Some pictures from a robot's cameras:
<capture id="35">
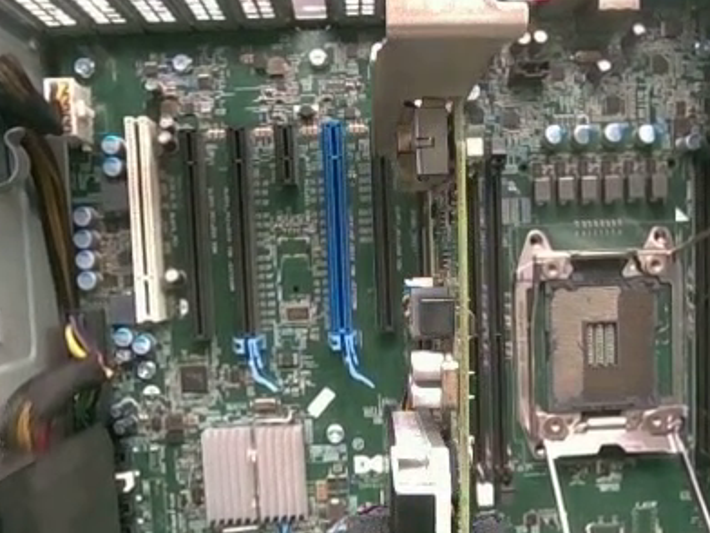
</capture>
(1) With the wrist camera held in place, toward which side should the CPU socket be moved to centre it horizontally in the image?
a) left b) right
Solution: a
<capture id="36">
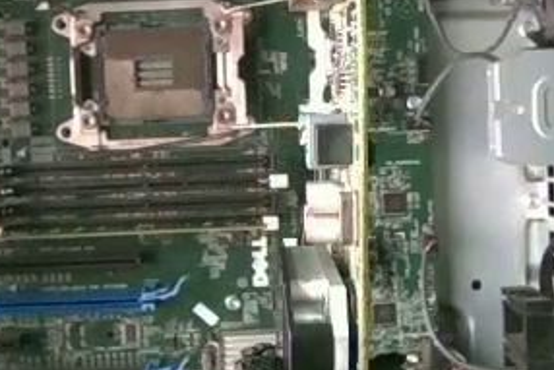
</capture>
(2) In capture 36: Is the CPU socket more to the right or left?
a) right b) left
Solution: b
